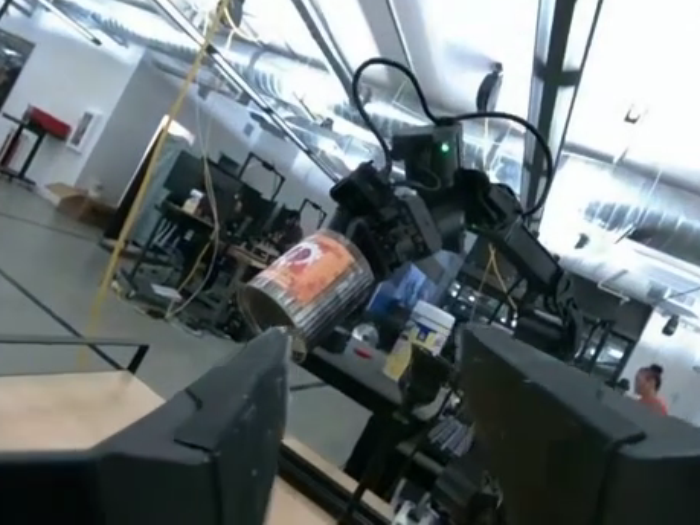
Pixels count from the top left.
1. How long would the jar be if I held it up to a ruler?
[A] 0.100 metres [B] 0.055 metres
A
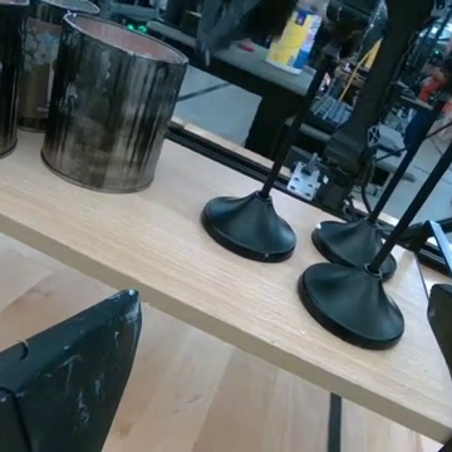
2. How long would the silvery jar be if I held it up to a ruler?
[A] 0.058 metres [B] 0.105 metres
B
